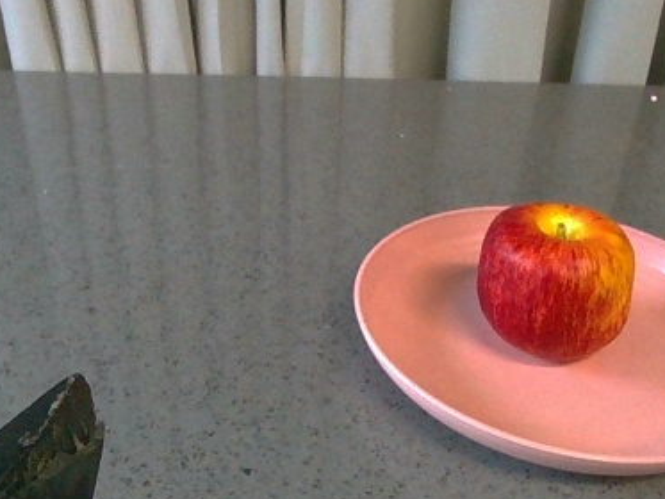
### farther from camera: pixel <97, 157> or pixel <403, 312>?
pixel <97, 157>

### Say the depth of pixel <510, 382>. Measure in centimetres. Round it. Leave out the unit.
33

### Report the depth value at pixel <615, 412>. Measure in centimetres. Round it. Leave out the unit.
31

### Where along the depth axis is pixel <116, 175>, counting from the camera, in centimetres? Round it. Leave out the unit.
52

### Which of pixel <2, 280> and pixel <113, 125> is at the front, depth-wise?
pixel <2, 280>

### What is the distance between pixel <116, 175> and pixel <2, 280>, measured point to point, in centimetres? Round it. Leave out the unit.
15

